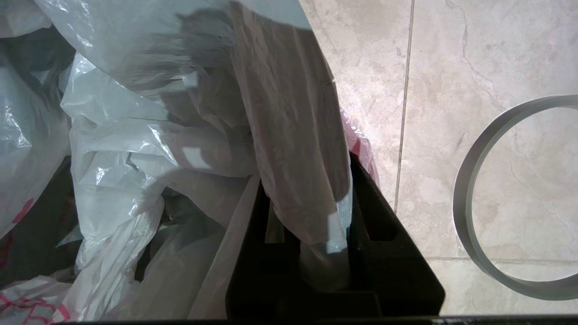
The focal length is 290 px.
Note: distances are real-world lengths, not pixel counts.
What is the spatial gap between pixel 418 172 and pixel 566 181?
194 millimetres

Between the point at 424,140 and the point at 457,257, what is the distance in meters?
0.154

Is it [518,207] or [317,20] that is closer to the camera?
[317,20]

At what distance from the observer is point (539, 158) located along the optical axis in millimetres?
338

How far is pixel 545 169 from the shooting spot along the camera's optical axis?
1.121 ft

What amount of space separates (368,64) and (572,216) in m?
0.326

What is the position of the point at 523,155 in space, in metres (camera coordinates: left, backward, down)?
(-0.275, -0.335, -0.009)

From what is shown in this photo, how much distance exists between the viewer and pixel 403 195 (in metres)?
0.327

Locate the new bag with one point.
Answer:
(297, 148)

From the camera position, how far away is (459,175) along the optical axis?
1.083ft

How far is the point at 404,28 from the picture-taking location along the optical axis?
294 mm

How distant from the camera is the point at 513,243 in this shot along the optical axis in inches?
13.97

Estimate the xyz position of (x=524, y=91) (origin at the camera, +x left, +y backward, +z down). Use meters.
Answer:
(-0.264, -0.320, -0.080)

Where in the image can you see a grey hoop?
(469,203)

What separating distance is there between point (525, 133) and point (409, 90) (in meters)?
0.153

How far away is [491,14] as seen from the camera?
0.989ft

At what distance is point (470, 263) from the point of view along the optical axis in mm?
353
